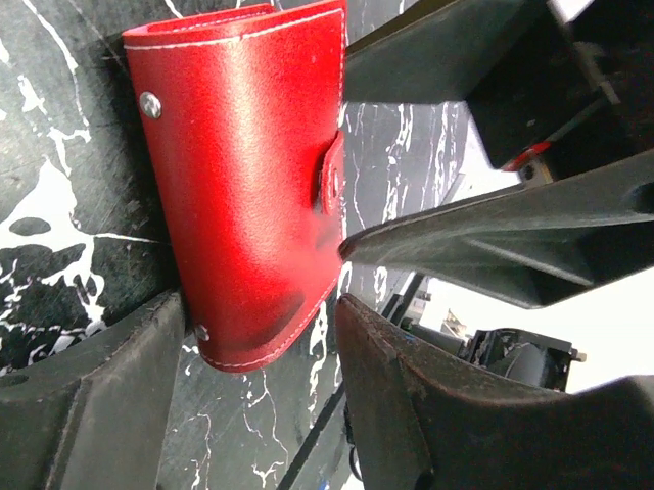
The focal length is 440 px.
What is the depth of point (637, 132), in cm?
13.6
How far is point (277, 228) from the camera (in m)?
0.125
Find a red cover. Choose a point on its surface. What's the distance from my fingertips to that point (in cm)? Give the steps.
Where the fingertips would meet: pixel (256, 301), depth: about 14.9 cm
Red cover: pixel (237, 70), depth: about 10.1 cm
Ahead = object depth - fingertip depth = 10.1 - 14.9 = -4.8 cm
Right of the fingertips: about -0.4 cm
Down from the fingertips: about -5.8 cm
Total distance = sqrt(ahead^2 + right^2 + down^2) = sqrt((-4.8)^2 + (-0.4)^2 + (-5.8)^2) = 7.5 cm
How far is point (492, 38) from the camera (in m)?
0.160
